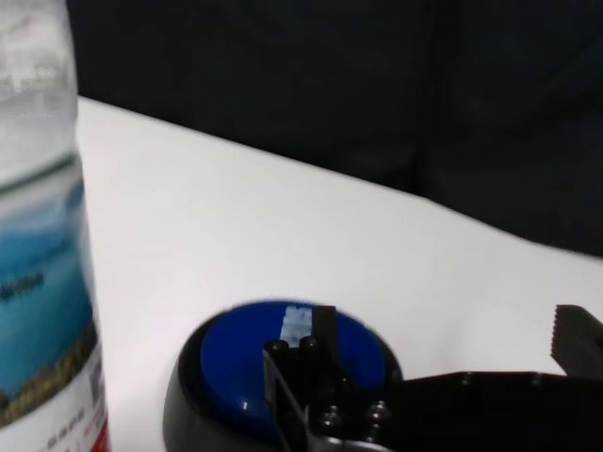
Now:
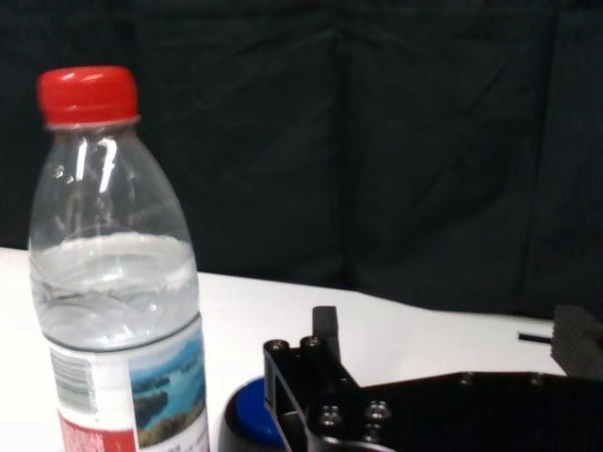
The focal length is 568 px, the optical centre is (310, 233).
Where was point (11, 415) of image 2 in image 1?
out of view
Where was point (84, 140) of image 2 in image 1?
out of view
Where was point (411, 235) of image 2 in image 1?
[522, 130]
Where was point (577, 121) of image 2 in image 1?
out of view
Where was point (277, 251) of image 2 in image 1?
[327, 128]
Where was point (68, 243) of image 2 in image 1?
out of view
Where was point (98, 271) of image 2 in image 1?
out of view
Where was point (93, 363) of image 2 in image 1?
out of view
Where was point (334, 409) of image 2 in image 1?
on the gripper
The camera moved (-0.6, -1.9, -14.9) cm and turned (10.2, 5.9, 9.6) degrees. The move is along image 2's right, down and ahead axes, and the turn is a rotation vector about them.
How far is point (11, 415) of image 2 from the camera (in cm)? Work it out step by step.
Match in image 1: out of view, so can't triangulate
Depth by eye ≈ 38.2 cm
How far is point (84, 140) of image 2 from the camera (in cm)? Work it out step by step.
Match in image 1: out of view, so can't triangulate
Depth by eye ≈ 20.6 cm
